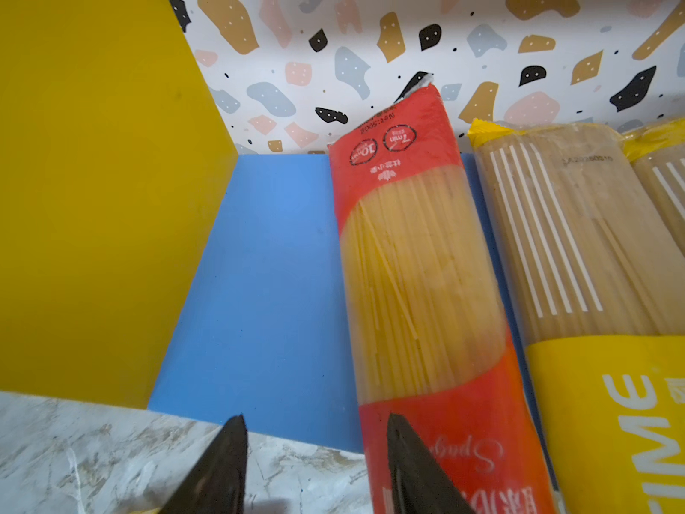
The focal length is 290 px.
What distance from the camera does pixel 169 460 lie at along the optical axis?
0.874ft

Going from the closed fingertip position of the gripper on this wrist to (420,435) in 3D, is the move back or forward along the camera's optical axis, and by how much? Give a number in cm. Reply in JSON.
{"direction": "forward", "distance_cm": 2.2}

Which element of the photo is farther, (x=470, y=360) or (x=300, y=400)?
(x=300, y=400)

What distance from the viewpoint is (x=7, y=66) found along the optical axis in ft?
0.31

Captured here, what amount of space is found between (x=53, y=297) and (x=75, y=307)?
10 mm

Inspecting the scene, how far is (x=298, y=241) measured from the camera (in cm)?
20.1

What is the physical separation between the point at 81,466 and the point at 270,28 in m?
0.47

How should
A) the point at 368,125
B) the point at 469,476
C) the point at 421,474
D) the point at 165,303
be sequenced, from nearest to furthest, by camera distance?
the point at 421,474 < the point at 469,476 < the point at 165,303 < the point at 368,125

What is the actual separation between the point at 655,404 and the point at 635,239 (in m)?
0.08

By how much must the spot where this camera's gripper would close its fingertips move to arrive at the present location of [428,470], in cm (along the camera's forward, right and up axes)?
(-2.3, 2.9, 0.8)

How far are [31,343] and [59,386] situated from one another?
23mm

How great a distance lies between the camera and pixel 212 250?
8.04 inches

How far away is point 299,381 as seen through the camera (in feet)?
0.51

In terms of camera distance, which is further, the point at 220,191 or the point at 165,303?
the point at 220,191

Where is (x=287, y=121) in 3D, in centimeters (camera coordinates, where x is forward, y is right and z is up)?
(39.3, -7.6, 17.0)

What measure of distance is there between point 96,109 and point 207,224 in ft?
0.30

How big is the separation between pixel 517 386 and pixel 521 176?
11.9 cm

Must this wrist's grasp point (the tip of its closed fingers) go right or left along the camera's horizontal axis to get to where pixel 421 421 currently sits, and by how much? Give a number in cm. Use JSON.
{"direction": "right", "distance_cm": 3.9}

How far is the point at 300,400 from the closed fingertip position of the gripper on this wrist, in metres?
0.06

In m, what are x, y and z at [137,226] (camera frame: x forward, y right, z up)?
(0.150, -0.113, 0.016)

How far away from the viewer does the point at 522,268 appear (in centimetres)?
15.9

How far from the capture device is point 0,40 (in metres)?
0.09

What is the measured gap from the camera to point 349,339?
0.17 m

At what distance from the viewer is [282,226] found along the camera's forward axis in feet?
0.68

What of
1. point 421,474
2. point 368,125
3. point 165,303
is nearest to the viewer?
point 421,474

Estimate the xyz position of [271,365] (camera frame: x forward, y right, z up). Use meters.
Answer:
(0.160, -0.042, -0.059)
